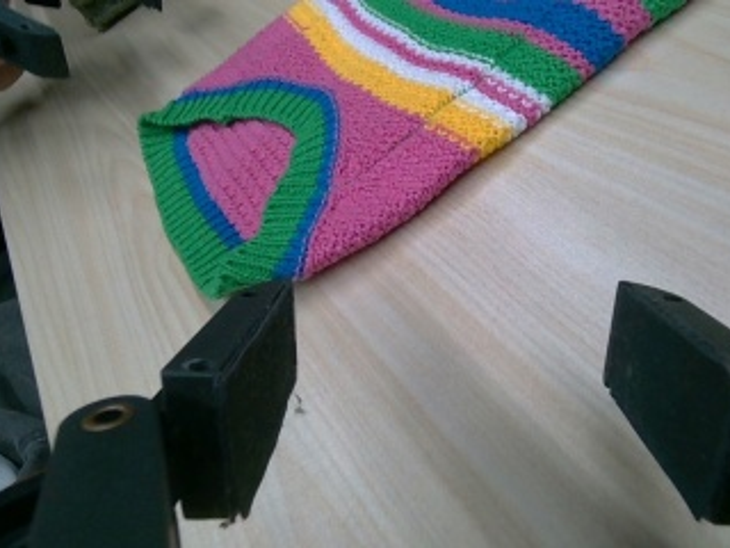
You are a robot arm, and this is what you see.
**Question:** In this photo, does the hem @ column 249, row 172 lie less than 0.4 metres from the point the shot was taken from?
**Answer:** yes

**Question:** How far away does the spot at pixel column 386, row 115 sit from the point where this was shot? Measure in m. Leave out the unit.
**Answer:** 0.184

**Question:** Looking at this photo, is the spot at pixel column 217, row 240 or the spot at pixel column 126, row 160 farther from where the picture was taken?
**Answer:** spot at pixel column 126, row 160

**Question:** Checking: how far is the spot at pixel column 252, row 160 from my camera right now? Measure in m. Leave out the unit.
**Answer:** 0.211

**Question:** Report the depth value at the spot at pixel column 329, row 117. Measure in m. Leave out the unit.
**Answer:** 0.197

